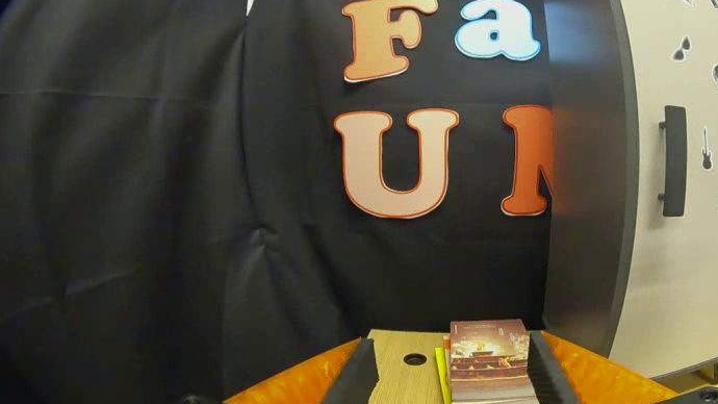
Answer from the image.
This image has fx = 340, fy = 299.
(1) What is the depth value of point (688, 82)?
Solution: Estimated at 253 millimeters.
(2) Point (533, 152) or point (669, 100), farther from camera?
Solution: The more distant is point (533, 152).
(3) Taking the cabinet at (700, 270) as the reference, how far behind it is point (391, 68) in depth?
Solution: That's about 602 millimeters.
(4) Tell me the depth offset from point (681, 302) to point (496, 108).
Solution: Around 516 millimeters deeper.
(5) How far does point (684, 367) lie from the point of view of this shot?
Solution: Maybe 307 millimeters.
